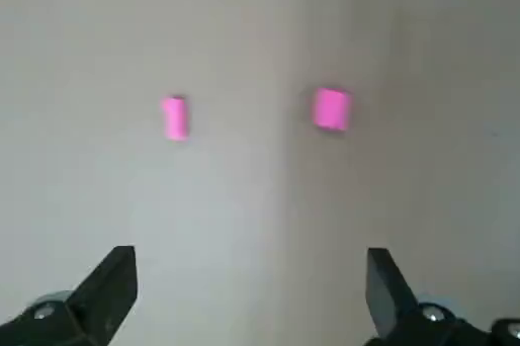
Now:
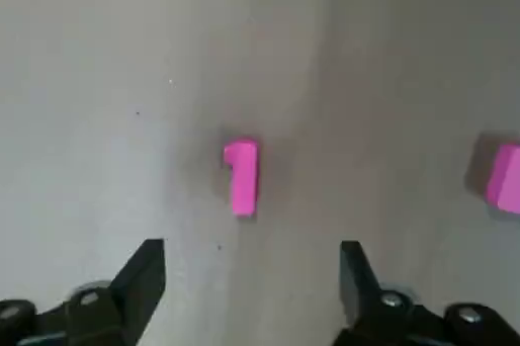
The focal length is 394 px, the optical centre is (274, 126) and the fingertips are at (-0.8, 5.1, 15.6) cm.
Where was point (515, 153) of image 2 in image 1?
[320, 91]
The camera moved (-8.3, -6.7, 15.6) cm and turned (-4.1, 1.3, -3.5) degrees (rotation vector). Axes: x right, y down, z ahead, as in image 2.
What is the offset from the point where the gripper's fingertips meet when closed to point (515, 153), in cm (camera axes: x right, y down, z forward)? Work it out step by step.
Same point in image 1: (320, 91)
Lens distortion: small
Without the rotation = (320, 91) rotated by (4.1, -1.3, 3.5) degrees = (314, 65)
Disparity in x = 314 - 515 = -201 px
Pixels from centre = 314 - 274 = 40 px
Depth = (focal length * move right - pixels from centre * move ahead) / disparity = (394 * (-8.3) - 40 * 15.6) / (-201) = (-3270.2 - 624) / (-201) = -3894.2 / (-201) = 19.4 cm
Right of the camera: about 12.0 cm
Down from the camera: about 1.4 cm
Offset = (right, down, depth) - fingertips = (12.0, 1.4, 19.4) - (-0.8, 5.1, 15.6) = (12.8, -3.7, 3.8) cm
Between the fingers? no
